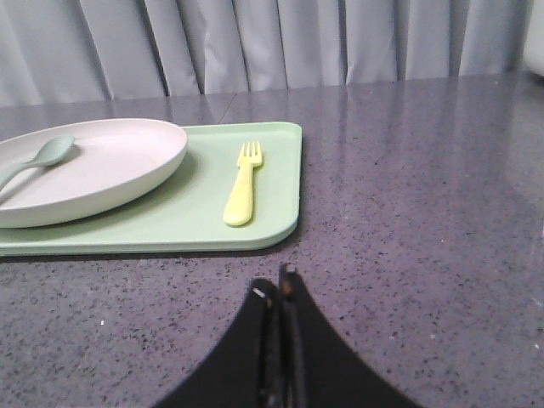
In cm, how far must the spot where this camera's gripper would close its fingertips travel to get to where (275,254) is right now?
16.8

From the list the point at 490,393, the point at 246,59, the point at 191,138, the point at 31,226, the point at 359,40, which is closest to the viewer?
the point at 490,393

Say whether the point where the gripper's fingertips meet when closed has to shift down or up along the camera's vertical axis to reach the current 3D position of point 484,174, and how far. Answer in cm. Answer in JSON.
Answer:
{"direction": "up", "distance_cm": 4.9}

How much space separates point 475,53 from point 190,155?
1.709 ft

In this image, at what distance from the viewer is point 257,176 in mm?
401

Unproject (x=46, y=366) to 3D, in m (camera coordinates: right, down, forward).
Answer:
(-0.113, 0.087, 0.213)

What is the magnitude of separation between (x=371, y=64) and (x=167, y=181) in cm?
45.5

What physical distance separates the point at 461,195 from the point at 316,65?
45.2 centimetres

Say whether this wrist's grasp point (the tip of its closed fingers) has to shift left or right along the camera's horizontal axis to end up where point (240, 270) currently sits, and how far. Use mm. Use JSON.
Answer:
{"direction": "left", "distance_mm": 22}

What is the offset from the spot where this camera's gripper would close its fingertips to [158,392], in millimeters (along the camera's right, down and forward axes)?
(-54, 59, 77)

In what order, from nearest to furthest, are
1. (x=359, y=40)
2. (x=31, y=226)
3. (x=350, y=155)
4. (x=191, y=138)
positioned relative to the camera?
(x=31, y=226), (x=350, y=155), (x=191, y=138), (x=359, y=40)

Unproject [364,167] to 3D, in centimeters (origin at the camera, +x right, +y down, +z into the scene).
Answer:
(9.1, -2.6, 40.4)

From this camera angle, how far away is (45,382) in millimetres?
204

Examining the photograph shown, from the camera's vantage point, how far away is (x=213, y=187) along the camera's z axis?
0.386 m

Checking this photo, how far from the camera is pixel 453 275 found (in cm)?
25.0

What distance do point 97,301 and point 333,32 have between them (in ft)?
1.892

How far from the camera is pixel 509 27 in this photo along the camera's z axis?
676 millimetres

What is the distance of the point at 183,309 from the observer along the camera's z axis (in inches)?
9.56

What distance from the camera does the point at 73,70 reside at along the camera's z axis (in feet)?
2.452

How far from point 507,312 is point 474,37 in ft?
1.963

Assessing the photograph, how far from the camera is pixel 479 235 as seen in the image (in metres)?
0.286

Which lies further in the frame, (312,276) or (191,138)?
(191,138)

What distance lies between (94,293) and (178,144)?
0.217m

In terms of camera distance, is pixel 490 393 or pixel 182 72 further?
pixel 182 72

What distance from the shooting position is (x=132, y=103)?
73.7 cm

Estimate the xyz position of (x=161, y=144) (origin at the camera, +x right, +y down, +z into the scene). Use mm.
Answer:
(-124, -58, 486)

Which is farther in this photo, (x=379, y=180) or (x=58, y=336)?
(x=379, y=180)
